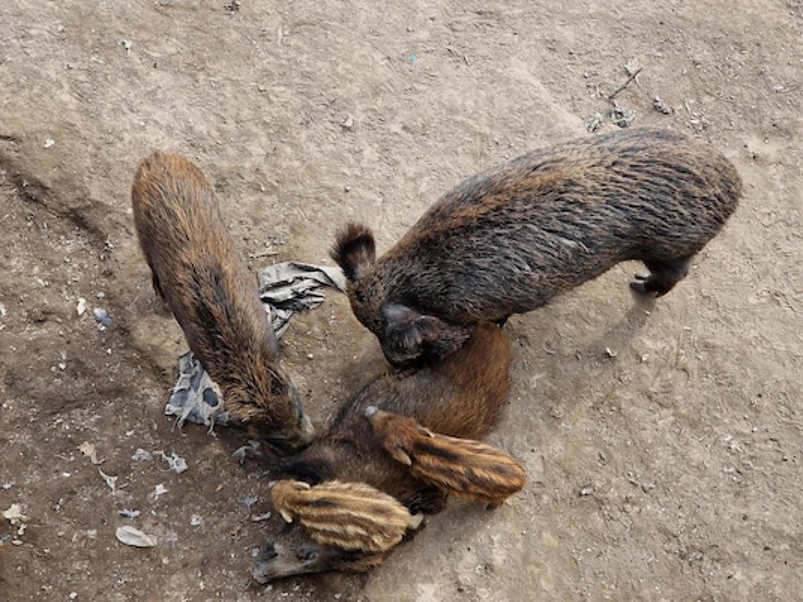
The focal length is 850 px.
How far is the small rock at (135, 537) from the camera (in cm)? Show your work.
Edges: (115, 531), (155, 543)
Actual size ≈ 26.9 cm
Size in the image = √((155 - 115)² + (543 - 531)²) = 42 px
Distance from the camera = focal length × actual size / size in the image = 850 × 26.9 / 42 = 544.4 cm
